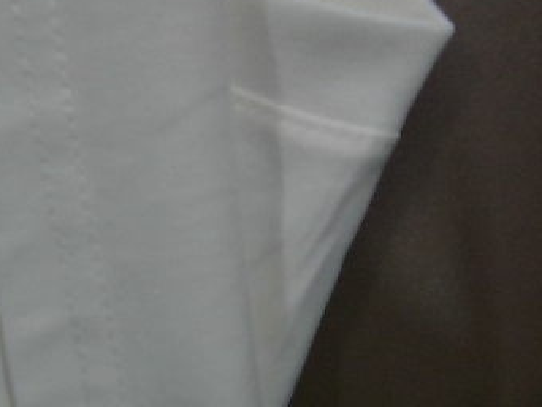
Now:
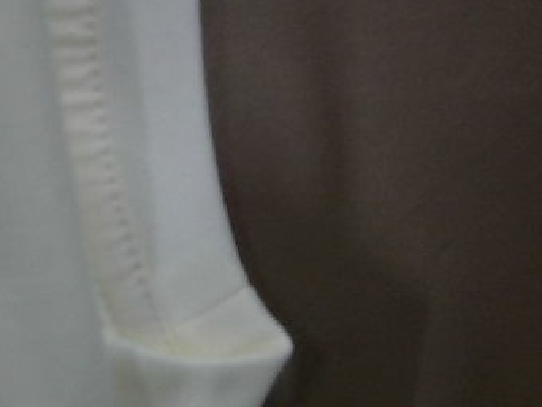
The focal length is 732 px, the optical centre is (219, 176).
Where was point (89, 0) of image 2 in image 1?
out of view
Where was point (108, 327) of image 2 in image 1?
out of view
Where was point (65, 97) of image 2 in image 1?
out of view
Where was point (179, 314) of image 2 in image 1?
out of view
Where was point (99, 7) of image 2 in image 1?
out of view
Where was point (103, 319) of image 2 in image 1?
out of view
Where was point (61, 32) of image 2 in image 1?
out of view
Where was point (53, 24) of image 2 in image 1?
out of view
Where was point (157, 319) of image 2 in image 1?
out of view
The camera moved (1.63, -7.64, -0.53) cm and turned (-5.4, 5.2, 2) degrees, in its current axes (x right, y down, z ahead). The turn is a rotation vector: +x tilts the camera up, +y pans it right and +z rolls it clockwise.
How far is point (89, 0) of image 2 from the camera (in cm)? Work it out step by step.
In image 1: out of view, so can't triangulate
Depth by eye ≈ 12.4 cm
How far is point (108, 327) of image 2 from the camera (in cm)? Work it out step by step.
In image 1: out of view, so can't triangulate
Depth by eye ≈ 13.7 cm
